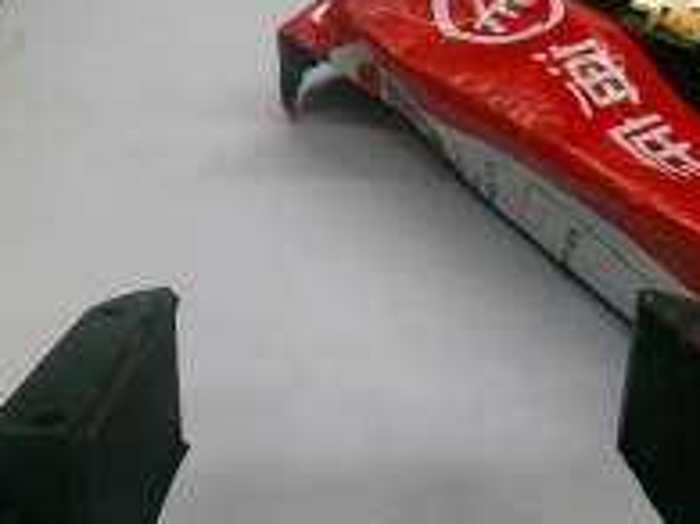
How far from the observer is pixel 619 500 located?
12.8cm

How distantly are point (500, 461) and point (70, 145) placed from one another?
5.10 inches

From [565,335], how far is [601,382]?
0.012m

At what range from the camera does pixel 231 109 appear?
0.204m

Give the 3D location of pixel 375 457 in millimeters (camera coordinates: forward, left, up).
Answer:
(134, -4, -34)

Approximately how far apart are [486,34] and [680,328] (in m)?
0.092

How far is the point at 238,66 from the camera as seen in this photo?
21.8 cm

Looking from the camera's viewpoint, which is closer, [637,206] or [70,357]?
[70,357]

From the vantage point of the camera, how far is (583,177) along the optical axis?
0.140m

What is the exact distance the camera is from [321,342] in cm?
15.1

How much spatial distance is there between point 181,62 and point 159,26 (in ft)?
0.073

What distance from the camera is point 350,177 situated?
185mm

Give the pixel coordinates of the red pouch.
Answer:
[683, 123]

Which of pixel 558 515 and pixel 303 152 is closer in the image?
pixel 558 515

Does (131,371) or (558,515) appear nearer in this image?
(131,371)

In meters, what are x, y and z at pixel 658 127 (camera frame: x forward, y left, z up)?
(0.153, -0.059, 0.026)

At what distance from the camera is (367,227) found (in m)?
0.173

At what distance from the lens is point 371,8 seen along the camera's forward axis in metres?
0.168
